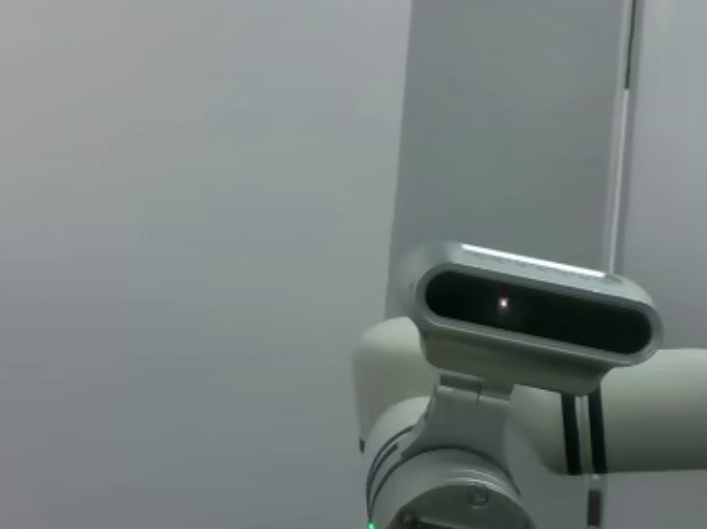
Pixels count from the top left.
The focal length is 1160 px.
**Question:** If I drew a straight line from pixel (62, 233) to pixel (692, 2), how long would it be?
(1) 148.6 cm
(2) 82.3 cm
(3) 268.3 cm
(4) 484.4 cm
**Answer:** (2)

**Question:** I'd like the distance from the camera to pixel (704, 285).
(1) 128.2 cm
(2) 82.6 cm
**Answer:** (1)

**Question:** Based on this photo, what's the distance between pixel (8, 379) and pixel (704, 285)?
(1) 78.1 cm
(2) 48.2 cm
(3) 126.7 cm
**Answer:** (1)

